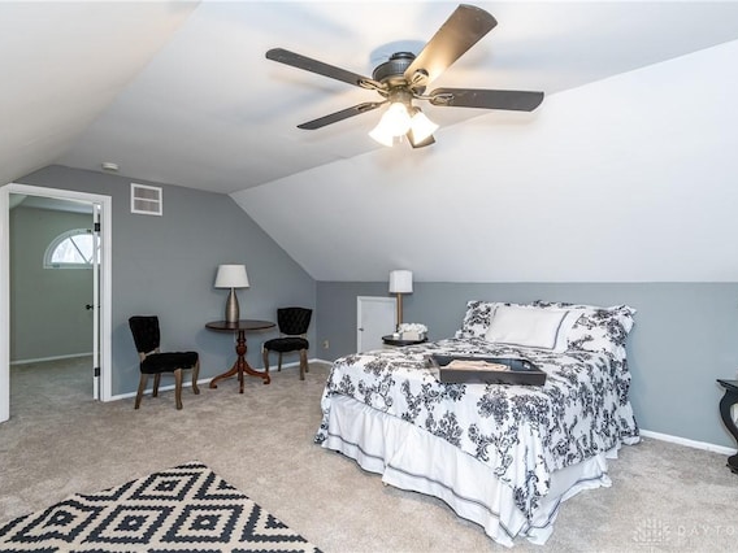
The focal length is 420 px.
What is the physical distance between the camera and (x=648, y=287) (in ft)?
11.5

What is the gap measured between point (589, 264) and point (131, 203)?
4723 mm

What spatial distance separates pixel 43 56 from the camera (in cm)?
162

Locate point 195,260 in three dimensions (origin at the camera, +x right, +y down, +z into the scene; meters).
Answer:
(-2.15, -0.20, 5.10)

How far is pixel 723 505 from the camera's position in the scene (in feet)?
7.83

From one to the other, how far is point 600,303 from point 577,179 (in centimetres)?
129

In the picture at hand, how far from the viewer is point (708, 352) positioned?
3.24 metres

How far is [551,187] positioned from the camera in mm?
3226

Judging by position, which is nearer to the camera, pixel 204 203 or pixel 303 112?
pixel 303 112

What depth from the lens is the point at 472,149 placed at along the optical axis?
3.26m

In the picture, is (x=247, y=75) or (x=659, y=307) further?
(x=659, y=307)

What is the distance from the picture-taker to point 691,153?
259 centimetres

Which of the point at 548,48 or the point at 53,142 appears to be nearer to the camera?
the point at 548,48

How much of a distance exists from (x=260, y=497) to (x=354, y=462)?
28.6 inches

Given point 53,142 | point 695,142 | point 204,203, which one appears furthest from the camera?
point 204,203

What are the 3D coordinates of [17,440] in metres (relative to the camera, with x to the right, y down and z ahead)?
(-2.81, 1.31, 3.26)

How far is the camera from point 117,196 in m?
4.49

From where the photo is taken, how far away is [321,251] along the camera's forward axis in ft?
18.5

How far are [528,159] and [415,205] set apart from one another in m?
1.23

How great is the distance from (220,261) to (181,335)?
1037mm

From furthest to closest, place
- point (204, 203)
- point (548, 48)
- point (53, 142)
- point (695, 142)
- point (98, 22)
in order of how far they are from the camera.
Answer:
point (204, 203) → point (53, 142) → point (695, 142) → point (548, 48) → point (98, 22)

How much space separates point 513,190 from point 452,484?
2.26 meters

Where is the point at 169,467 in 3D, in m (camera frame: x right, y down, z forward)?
(-1.36, 1.30, 2.80)
